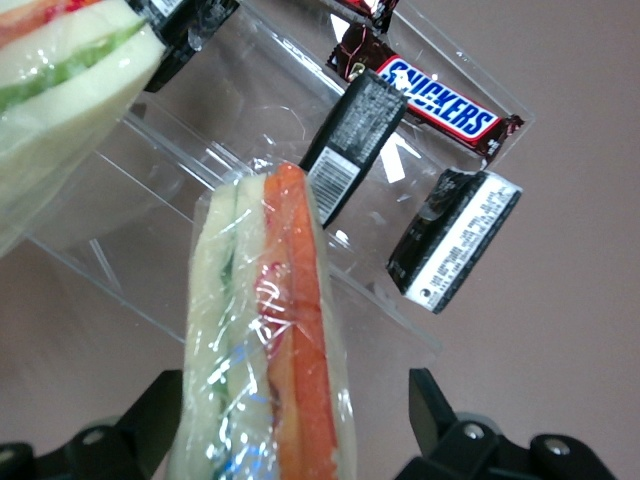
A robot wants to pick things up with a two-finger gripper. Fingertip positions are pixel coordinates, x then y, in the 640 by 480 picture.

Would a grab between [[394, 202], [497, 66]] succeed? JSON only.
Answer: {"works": false, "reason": "misses"}

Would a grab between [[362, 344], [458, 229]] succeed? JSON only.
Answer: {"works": false, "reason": "finger_hits_object"}

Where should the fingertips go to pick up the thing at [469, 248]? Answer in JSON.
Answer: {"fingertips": [[397, 295], [489, 168]]}

